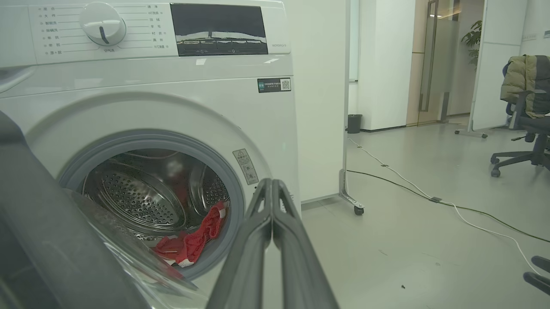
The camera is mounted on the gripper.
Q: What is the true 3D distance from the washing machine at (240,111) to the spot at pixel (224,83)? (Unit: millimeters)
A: Roughly 49 mm.
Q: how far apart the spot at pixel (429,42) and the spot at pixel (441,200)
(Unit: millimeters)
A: Roughly 2604 mm.
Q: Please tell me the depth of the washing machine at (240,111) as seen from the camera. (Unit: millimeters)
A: Roughly 334 mm.
